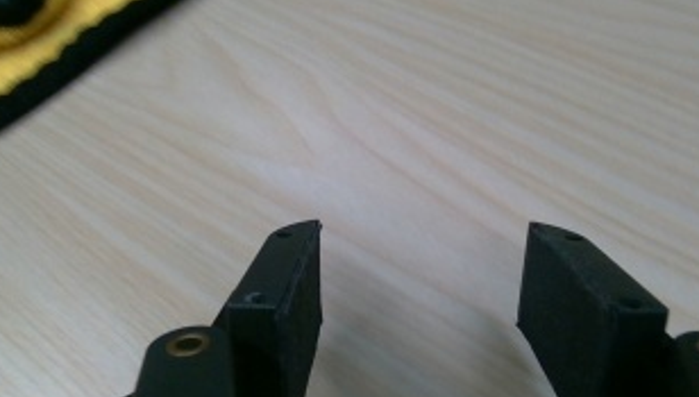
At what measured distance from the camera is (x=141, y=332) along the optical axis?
118mm

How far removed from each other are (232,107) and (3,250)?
7.3 cm

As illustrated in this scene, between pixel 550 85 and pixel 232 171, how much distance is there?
103mm

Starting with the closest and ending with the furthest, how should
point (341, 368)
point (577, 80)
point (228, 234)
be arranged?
point (341, 368) < point (228, 234) < point (577, 80)

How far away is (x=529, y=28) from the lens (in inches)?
6.83

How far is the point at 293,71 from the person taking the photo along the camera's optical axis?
166 mm

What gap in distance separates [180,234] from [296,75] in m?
0.065

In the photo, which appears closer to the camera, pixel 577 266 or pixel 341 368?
pixel 577 266

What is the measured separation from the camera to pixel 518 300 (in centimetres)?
11.7

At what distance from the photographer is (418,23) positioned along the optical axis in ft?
0.583

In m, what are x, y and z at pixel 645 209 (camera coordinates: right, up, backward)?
(0.080, -0.003, -0.130)

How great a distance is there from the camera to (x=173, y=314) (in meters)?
0.120

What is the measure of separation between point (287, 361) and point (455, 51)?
13.2 cm

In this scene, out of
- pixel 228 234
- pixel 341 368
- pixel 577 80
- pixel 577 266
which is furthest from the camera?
pixel 577 80

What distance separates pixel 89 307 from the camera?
12.2 cm

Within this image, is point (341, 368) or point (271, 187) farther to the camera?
point (271, 187)

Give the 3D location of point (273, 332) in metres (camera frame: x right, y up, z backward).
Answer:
(-0.010, -0.018, -0.066)

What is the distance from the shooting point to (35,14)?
178mm

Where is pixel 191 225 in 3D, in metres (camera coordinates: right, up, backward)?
(-0.042, -0.007, -0.134)

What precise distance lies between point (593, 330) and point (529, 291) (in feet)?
0.075

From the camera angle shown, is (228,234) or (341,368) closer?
(341,368)

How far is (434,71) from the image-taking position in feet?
0.536

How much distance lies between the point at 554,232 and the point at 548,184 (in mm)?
53
